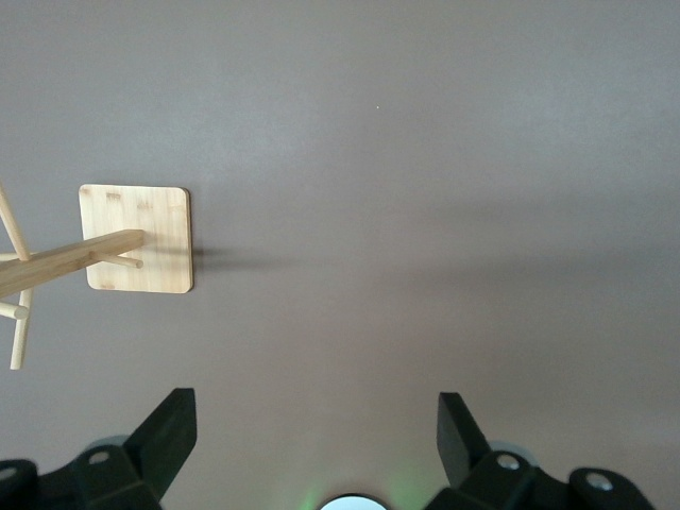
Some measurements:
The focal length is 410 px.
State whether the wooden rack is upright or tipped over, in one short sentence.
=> The wooden rack is upright.
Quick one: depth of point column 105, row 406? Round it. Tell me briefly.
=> I'd say 68 centimeters.
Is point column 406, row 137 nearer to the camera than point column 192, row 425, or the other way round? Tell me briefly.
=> Point column 192, row 425, by the look of it.
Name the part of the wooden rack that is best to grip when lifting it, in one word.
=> Post
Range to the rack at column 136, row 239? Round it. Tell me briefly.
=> 59 centimeters, roughly.
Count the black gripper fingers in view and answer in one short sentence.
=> There are two black gripper fingers.
